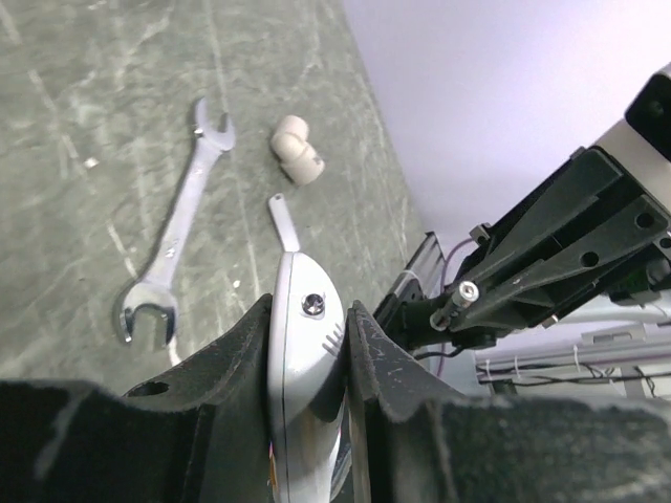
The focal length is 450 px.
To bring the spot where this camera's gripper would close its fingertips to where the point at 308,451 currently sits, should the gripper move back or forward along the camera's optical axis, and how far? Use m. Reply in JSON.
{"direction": "back", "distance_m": 0.041}

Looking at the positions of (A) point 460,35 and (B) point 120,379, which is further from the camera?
(A) point 460,35

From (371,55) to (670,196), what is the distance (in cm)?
64.6

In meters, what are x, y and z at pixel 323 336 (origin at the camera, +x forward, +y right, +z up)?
(0.109, -0.003, -0.021)

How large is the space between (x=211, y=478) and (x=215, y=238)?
322mm

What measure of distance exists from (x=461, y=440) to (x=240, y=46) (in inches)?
19.72

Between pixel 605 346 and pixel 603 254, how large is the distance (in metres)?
0.692

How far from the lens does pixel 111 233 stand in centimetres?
28.8

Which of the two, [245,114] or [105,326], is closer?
[105,326]

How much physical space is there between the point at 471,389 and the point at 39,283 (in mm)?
767

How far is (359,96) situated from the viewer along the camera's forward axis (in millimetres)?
724

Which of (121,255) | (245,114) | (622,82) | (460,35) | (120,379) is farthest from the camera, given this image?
(460,35)

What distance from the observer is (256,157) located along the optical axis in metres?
0.444

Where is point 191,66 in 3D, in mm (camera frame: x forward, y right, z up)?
(394, -126, 162)

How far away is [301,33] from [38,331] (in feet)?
1.655

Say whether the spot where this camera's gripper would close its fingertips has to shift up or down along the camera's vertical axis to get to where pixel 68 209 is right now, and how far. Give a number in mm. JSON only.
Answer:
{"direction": "up", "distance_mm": 44}

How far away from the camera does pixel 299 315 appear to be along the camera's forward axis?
0.110m

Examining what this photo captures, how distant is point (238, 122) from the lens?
0.434m

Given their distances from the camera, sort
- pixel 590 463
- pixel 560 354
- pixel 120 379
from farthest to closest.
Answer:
1. pixel 560 354
2. pixel 120 379
3. pixel 590 463

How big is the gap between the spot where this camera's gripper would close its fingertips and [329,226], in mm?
391

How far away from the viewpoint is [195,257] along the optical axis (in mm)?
345

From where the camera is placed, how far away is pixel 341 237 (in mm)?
555

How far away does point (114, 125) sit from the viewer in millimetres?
311

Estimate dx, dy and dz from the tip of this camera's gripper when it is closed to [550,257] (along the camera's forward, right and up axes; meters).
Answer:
(0.110, 0.130, 0.015)

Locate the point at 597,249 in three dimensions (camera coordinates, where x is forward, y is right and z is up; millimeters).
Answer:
(235, 137, 1)

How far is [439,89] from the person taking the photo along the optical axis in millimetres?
772

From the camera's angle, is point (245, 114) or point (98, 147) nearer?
point (98, 147)
